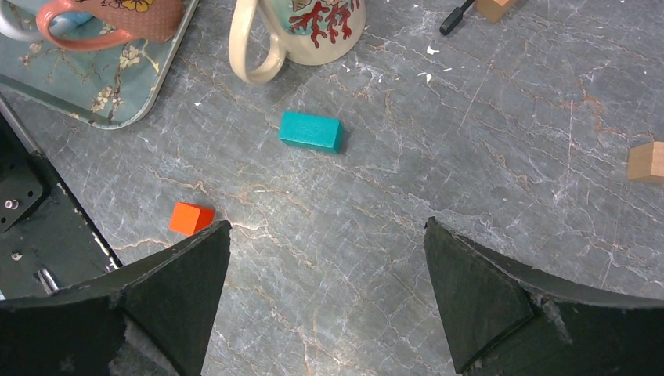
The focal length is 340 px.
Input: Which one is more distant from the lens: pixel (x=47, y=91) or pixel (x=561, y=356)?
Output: pixel (x=47, y=91)
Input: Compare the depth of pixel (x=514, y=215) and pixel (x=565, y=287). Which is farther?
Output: pixel (x=514, y=215)
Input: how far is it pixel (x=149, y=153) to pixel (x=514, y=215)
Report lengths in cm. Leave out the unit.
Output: 34.0
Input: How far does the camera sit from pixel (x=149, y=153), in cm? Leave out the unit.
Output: 33.7
